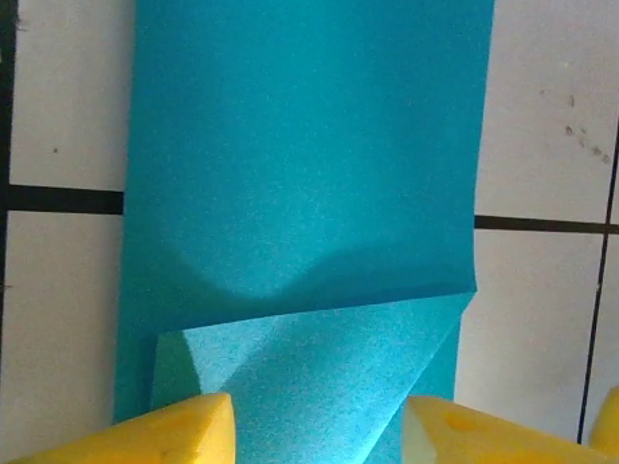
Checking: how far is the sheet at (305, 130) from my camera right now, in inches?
approximately 4.3 in

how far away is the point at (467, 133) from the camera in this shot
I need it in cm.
approximately 14.2 cm

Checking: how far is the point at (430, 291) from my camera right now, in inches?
approximately 5.4 in

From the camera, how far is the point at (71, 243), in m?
approximately 0.086 m

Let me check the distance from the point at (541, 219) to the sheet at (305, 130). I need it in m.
approximately 0.099 m

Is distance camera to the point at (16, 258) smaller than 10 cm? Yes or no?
yes

